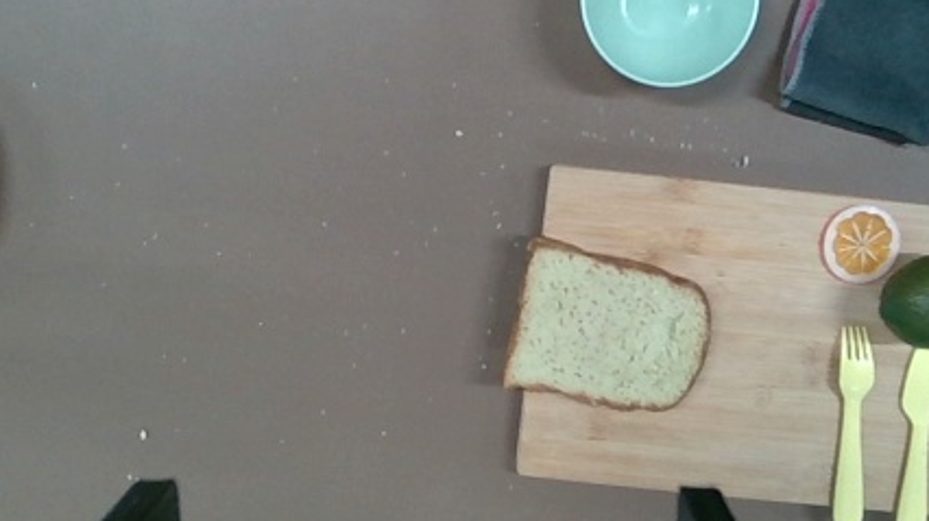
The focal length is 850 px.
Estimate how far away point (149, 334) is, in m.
0.648
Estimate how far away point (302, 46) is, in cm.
62.2
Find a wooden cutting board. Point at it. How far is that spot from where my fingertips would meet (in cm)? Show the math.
Where the fingertips would meet: at (436, 507), depth ≈ 16.4 cm
Wooden cutting board: at (755, 430), depth ≈ 63.6 cm
Ahead = object depth − fingertip depth = 63.6 − 16.4 = 47.2 cm
Right of the fingertips ≈ 21.0 cm
Down from the fingertips ≈ 11.5 cm
Distance = √(ahead² + right² + down²) = √(47.2² + 21.0² + 11.5²) = 52.9 cm
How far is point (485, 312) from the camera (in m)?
0.644
